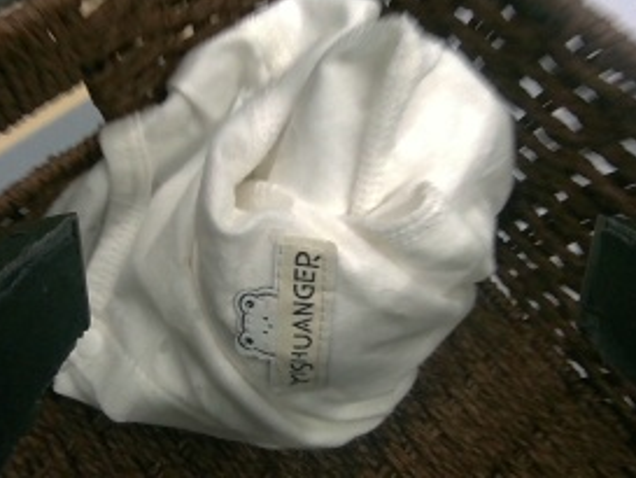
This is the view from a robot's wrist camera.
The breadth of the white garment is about 10.3 centimetres.
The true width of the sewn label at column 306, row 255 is 1.1 centimetres.
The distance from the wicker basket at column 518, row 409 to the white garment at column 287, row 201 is 13.1 centimetres.
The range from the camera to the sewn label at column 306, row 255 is 10.7 centimetres.
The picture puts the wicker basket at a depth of 17.9 centimetres.
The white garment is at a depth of 10.9 centimetres.
